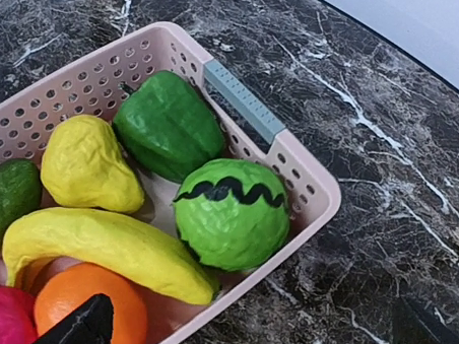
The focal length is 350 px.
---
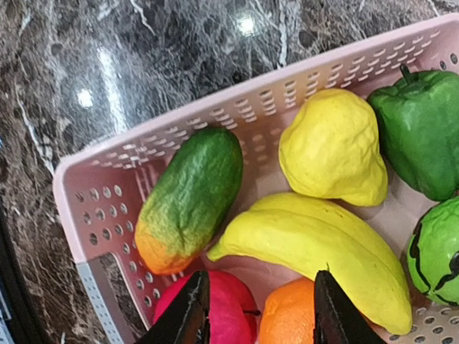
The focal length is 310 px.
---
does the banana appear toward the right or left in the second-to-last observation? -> left
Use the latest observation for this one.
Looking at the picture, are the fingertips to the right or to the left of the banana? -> left
